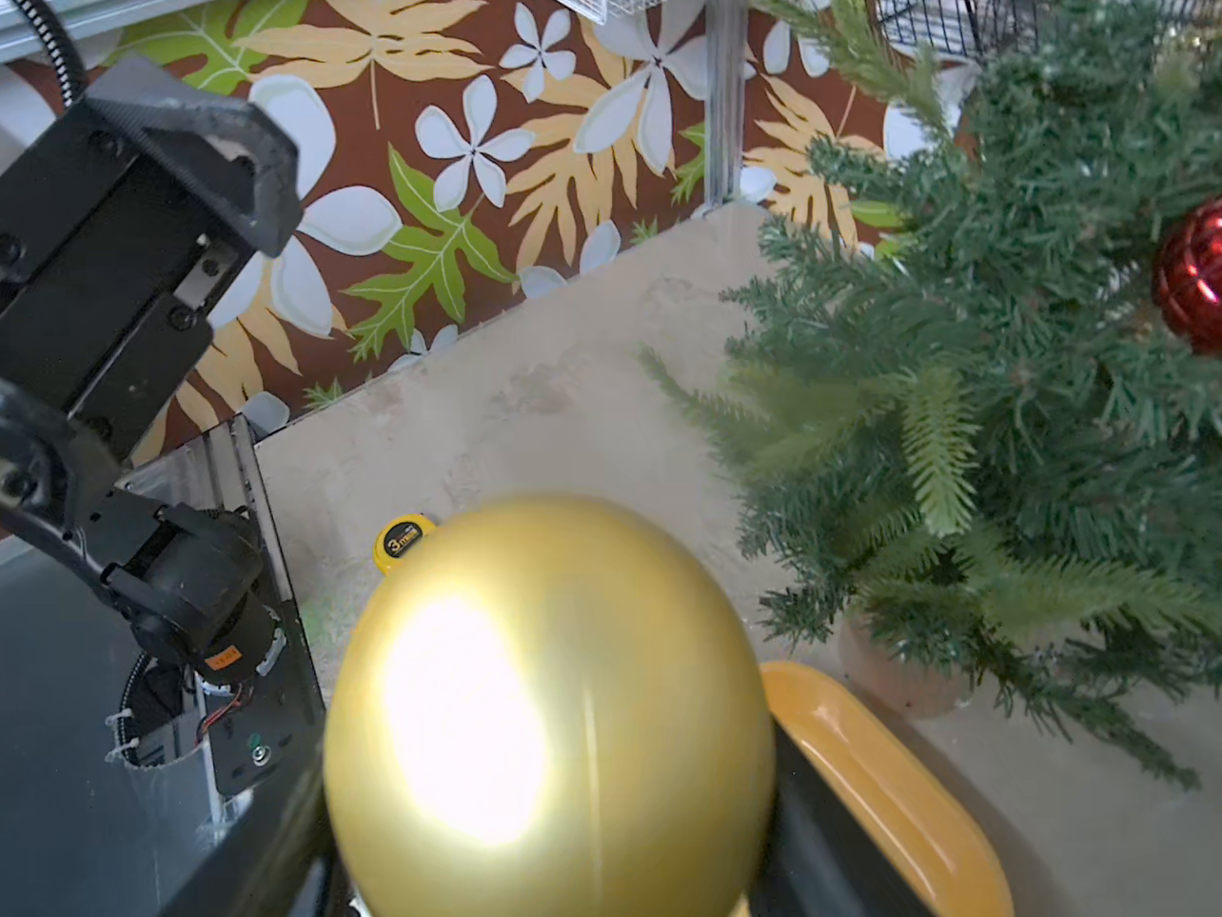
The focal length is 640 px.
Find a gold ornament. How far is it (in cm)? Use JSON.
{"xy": [553, 722], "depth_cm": 6.4}
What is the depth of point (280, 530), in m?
0.63
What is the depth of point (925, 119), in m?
0.27
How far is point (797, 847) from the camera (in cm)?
7.3
